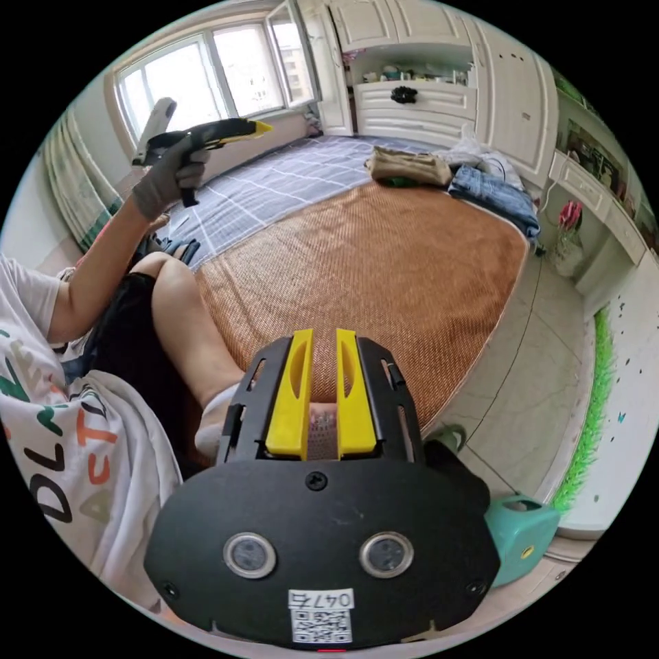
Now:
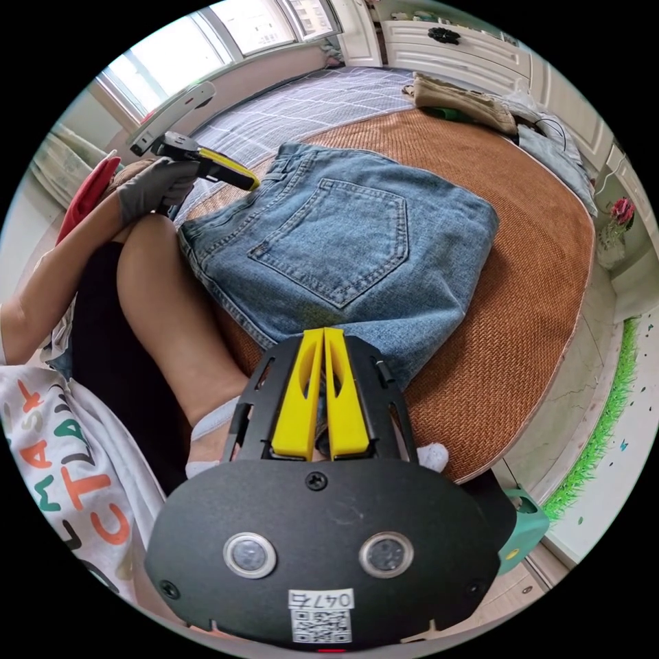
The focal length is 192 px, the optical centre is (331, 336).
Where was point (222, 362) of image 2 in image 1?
[229, 363]
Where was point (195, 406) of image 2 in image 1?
[206, 389]
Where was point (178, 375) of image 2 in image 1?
[195, 371]
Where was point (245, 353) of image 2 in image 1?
[245, 360]
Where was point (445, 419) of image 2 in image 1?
hidden
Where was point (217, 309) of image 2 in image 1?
[225, 334]
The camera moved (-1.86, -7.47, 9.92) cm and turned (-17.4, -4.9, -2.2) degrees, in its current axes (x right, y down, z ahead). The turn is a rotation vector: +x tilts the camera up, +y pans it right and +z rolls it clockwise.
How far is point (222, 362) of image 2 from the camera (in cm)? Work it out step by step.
In image 1: (229, 363)
Lens distortion: too large to triangulate
Depth ≈ 18.0 cm
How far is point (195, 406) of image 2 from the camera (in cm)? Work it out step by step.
In image 1: (206, 389)
Lens distortion: too large to triangulate
Depth ≈ 15.3 cm
